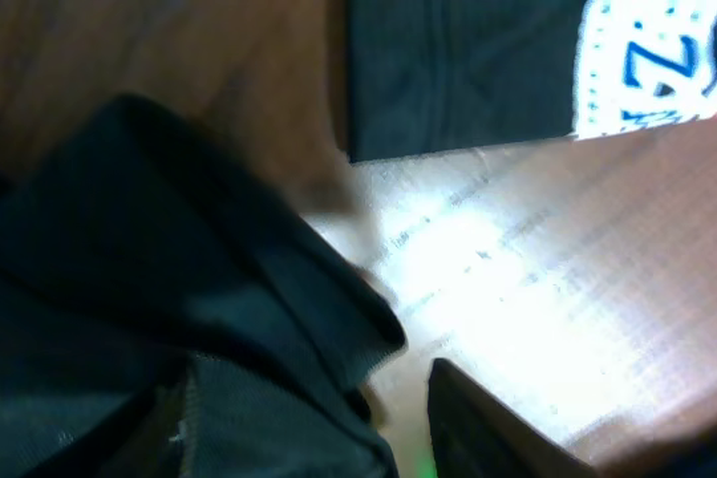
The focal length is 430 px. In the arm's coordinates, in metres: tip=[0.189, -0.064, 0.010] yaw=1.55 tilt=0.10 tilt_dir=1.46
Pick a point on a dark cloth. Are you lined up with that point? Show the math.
Dark cloth: at (146, 283)
Going straight down, the gripper lands at: (303, 350)
Gap right in the image ≈ -0.034 m
Gap up in the image ≈ 0.023 m
Image right, in the arm's axes = (cos(yaw), sin(yaw)) = (cos(1.55), sin(1.55)) = (0.021, 1.000)
Image up, in the arm's axes = (-sin(yaw), cos(yaw)) = (-1.000, 0.021)
Move = gap right × image right + gap up × image up = -0.034 × (0.021, 1.000) + 0.023 × (-1.000, 0.021) = (-0.024, -0.034) m
Target = tip + move = (0.189, -0.064) + (-0.024, -0.034) = (0.165, -0.098) m
Distance to move = √((-0.024)² + (-0.034)²) = 0.042 m
Lined up (within 0.02 m)? 0.042 ≥ 0.02, so no
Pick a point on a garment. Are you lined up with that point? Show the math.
Garment: at (479, 73)
Going straight down, the gripper lands at: (303, 350)
Gap right in the image ≈ 0.036 m
Gap up in the image ≈ 0.065 m
Image right, in the arm's axes = (cos(yaw), sin(yaw)) = (cos(1.55), sin(1.55)) = (0.021, 1.000)
Image up, in the arm's axes = (-sin(yaw), cos(yaw)) = (-1.000, 0.021)
Move = gap right × image right + gap up × image up = 0.036 × (0.021, 1.000) + 0.065 × (-1.000, 0.021) = (-0.064, 0.037) m
Target = tip + move = (0.189, -0.064) + (-0.064, 0.037) = (0.125, -0.027) m
Distance to move = √((-0.064)² + 0.037²) = 0.074 m
Lined up (within 0.02 m)? 0.074 ≥ 0.02, so no
